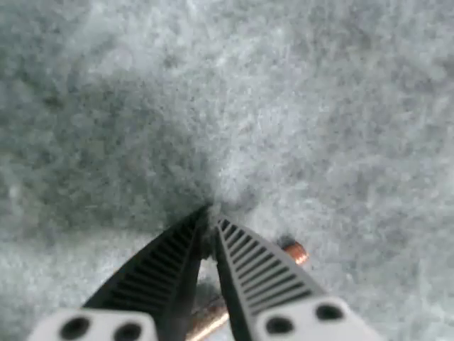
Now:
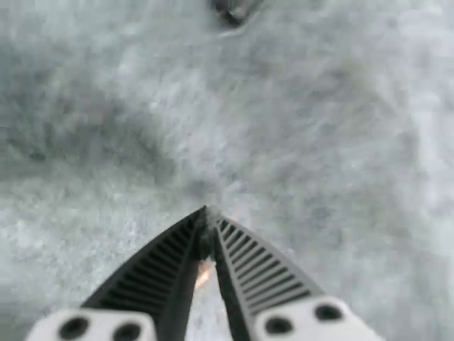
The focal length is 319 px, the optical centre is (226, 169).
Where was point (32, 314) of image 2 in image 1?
[5, 297]
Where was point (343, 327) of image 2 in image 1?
on the gripper
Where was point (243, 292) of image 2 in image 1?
on the gripper
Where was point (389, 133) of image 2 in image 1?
out of view
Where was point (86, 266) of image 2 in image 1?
[87, 246]
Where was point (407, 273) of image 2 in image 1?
out of view
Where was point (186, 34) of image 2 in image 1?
out of view
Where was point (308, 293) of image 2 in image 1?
on the gripper
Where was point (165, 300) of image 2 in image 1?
on the gripper
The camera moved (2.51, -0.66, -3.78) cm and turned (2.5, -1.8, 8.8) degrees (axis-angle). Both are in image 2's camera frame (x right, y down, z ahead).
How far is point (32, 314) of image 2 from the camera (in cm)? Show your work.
Same point in image 1: (5, 297)
Lens distortion: small
Corrected for the turn = (5, 297) rotated by (-2.5, 1.8, -8.8) degrees = (38, 342)
Parallax in y = 342 − 314 = 28 px
Pixels from centre = 342 − 169 = 173 px
Depth = (focal length × move down − pixels from centre × move ahead) / parallax = (319 × (-0.66) − 173 × (-3.78)) / 28 = (-210.54 − (-653.94)) / 28 = 443.4 / 28 = 15.8 cm
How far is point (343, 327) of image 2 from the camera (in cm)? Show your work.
Same point in image 1: it moves with the camera, so can't triangulate
Estimated depth ≈ 7.1 cm
